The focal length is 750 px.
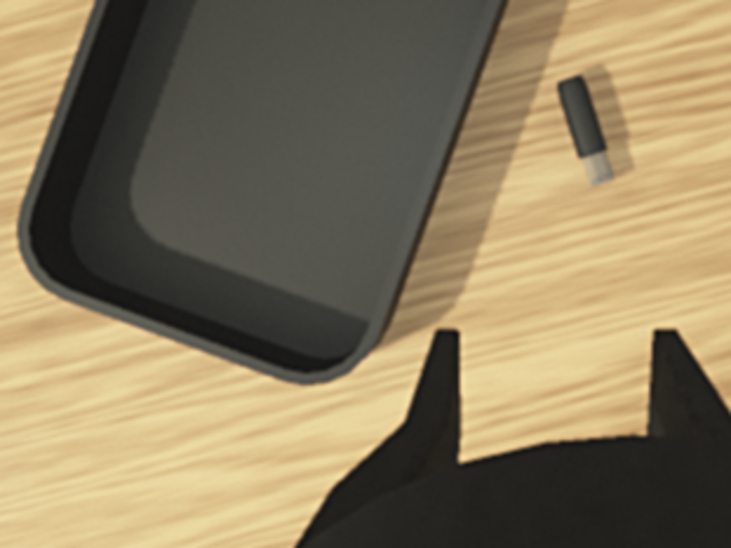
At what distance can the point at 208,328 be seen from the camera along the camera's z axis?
0.385 m

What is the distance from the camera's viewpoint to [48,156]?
1.222 feet

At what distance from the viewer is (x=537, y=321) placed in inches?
14.48

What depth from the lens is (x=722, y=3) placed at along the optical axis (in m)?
0.331

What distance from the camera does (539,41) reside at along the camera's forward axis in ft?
1.156

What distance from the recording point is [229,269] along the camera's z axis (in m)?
0.394

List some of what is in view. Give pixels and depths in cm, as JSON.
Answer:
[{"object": "tray", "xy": [271, 83], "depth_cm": 38.0}, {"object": "plug", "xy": [584, 128], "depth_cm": 33.9}]

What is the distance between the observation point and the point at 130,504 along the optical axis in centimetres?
42.1
